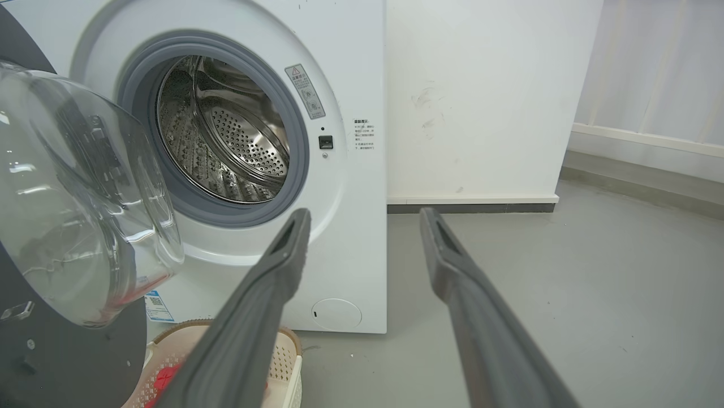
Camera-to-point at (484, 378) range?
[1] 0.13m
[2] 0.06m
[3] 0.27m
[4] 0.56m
2
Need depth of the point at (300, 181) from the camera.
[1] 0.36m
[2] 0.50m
2
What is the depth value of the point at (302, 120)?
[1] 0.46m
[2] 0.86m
1
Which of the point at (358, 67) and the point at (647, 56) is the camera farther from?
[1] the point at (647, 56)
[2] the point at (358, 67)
1
